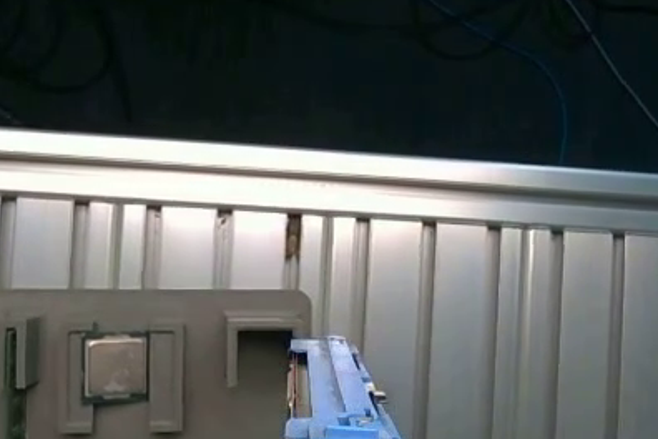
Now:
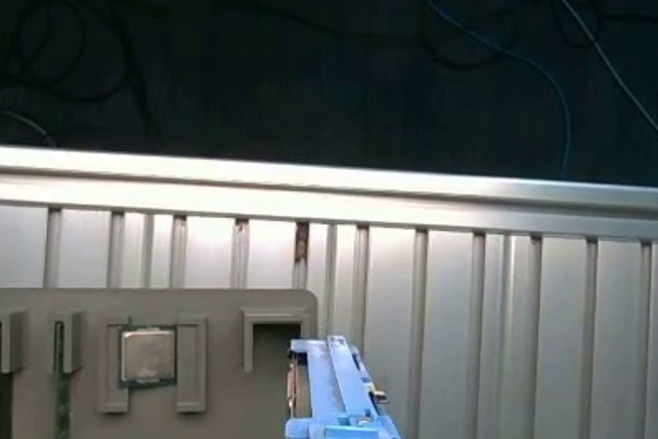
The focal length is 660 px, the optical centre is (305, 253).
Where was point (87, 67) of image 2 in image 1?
[64, 55]
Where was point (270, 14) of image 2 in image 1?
[256, 1]
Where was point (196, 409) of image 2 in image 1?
[172, 429]
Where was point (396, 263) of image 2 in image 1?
[400, 260]
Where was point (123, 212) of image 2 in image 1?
[88, 201]
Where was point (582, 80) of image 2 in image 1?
[579, 73]
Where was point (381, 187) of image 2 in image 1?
[383, 174]
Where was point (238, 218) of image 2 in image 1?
[220, 209]
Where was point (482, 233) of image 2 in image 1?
[497, 227]
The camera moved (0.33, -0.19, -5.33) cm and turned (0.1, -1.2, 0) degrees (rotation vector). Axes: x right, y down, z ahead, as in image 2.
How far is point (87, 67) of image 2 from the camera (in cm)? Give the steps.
Same point in image 1: (64, 55)
Lens distortion: small
Corrected for the turn = (64, 55) rotated by (-0.1, 1.2, 0) degrees = (80, 58)
Disparity in y = 58 − 67 = -9 px, too small to triangulate
Depth ≈ 124.7 cm
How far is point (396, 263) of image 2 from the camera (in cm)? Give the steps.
Same point in image 1: (400, 260)
Lens distortion: small
Corrected for the turn = (400, 260) rotated by (-0.1, 1.2, 0) degrees = (414, 261)
Disparity in x = 414 − 396 = 18 px
Pixels from centre = 414 − 305 = 109 px
Depth = (focal length × move right − pixels from centre × move ahead) / disparity = (660 × 0.33 − 109 × (-5.33)) / 18 = (217.8 − (-580.97)) / 18 = 798.77 / 18 = 44.4 cm
